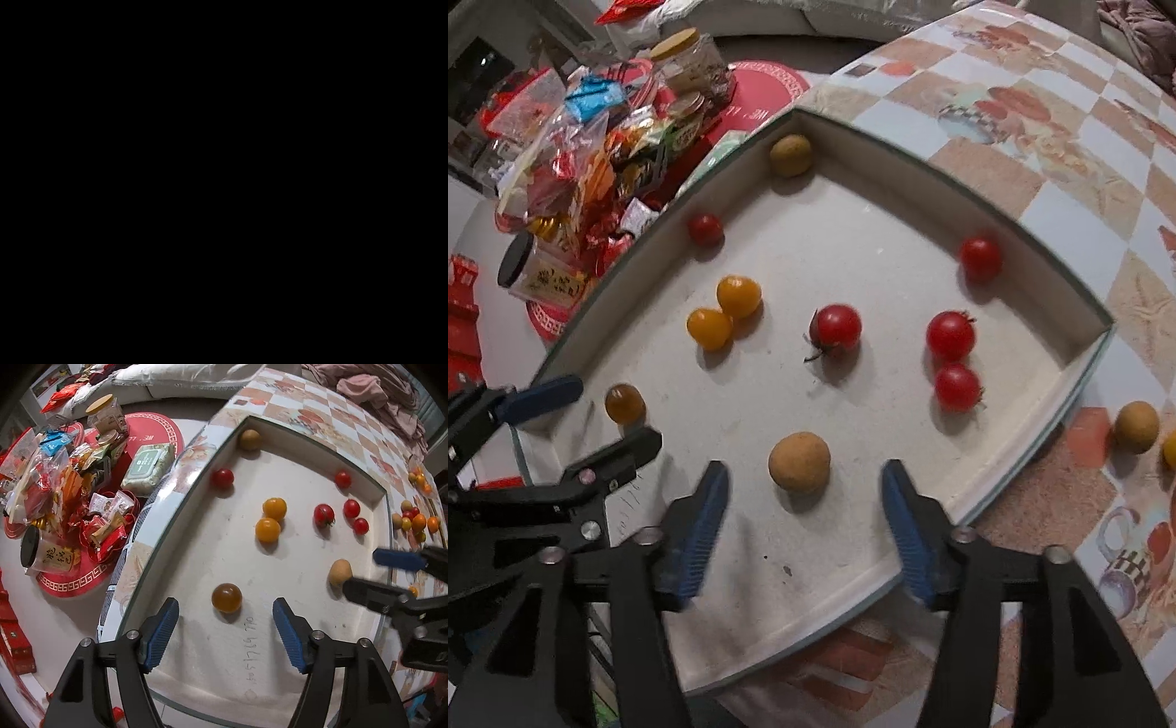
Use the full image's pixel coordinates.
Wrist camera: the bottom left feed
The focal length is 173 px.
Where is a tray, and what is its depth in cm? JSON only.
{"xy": [308, 445], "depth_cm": 15.9}
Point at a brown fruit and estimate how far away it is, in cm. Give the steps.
Pixel: (226, 598)
Endpoints: (211, 598), (242, 598)
Span in pixels = 242 - 211 = 31 px
Real span ~ 2.3 cm
Distance = focal length * real span / span in pixels = 173 * 2.3 / 31 = 12.8 cm
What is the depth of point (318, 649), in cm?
6.1
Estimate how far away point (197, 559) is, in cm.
14.5
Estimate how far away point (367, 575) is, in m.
0.145
